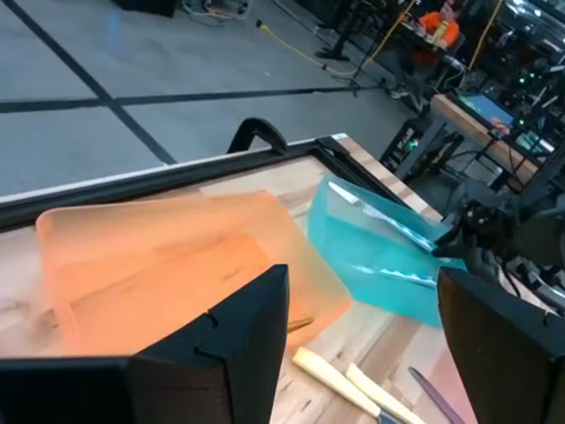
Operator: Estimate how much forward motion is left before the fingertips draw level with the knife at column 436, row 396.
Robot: 0.266 m
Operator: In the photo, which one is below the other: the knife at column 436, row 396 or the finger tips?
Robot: the knife at column 436, row 396
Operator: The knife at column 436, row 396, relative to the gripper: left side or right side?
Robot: right
